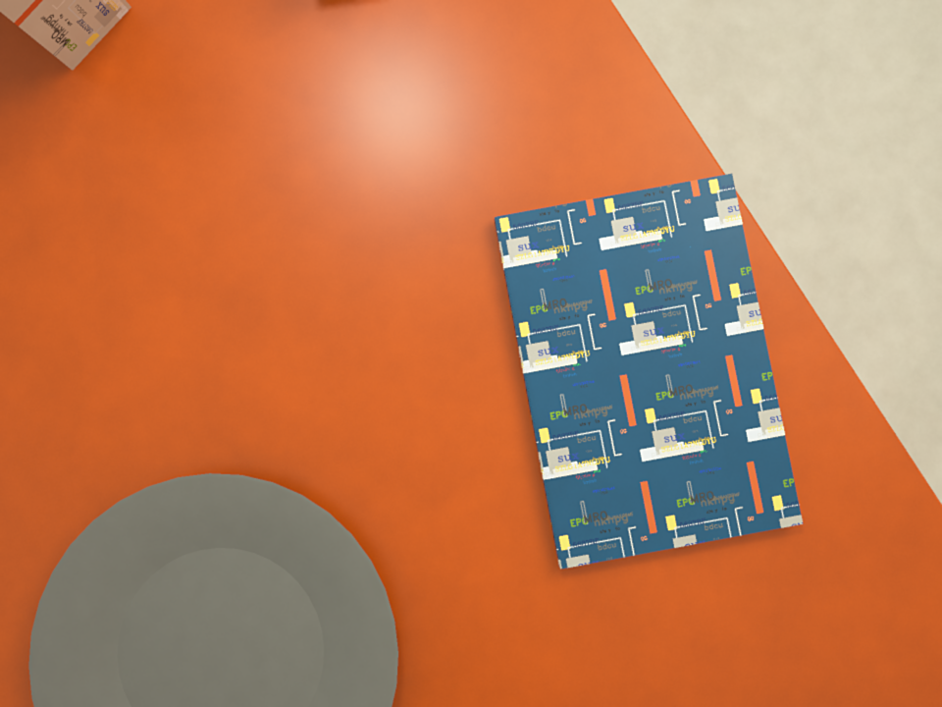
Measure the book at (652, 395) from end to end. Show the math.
Physical size ≈ 23.9 cm
Opposite edges: (615, 195), (681, 546)
Apparent size = sqrt((681 - 615)^2 + (546 - 195)^2) = 357 px
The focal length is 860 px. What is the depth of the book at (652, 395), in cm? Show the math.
Distance = focal length * physical size / apparent size = 860 * 23.9 / 357 = 57.6 cm
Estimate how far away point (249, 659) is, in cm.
57.5
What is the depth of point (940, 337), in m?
1.343
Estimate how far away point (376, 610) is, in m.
0.564
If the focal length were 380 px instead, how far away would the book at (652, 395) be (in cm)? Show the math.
Distance = focal length * physical size / apparent size = 380 * 23.9 / 357 = 25.4 cm
